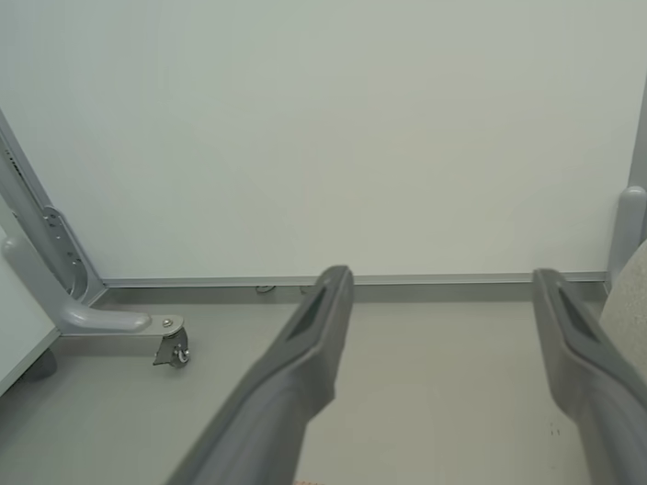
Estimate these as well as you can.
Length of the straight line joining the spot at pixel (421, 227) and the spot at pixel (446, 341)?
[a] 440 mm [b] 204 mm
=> b
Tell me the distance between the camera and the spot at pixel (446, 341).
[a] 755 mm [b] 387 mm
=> a
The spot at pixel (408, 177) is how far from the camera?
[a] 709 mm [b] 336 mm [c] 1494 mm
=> a
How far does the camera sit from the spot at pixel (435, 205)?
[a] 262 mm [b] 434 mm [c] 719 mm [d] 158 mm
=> c
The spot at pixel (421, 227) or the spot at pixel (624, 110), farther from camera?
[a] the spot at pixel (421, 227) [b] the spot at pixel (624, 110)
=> a
